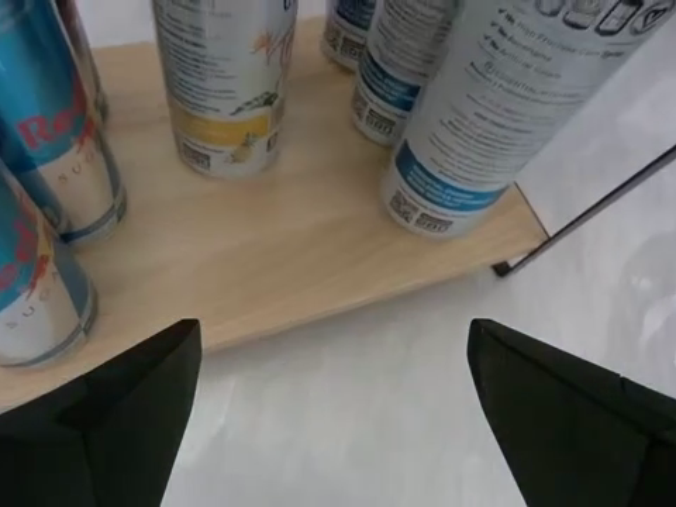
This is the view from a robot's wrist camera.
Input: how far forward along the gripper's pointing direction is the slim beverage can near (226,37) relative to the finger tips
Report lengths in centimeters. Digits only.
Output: 8.3
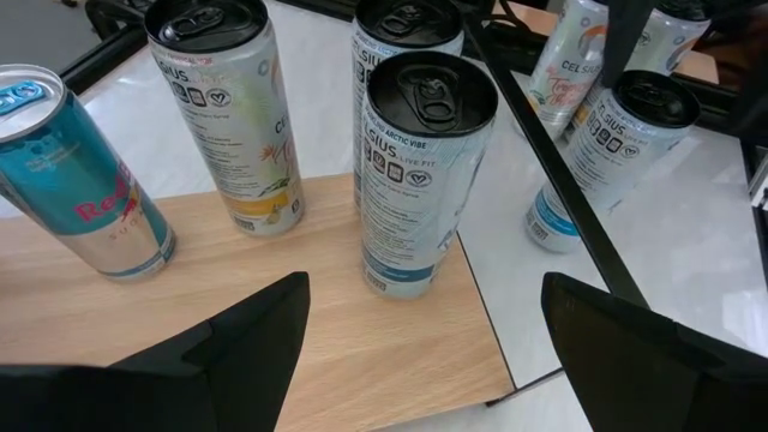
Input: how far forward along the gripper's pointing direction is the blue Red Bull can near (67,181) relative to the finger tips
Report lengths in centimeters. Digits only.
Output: 8.4
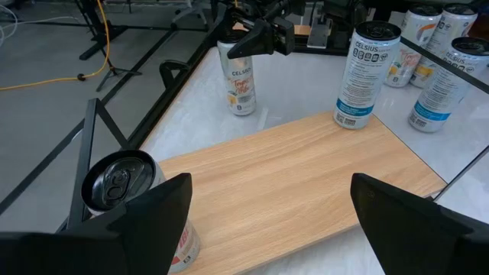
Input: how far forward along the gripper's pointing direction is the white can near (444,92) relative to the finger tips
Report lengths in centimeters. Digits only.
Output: 30.5
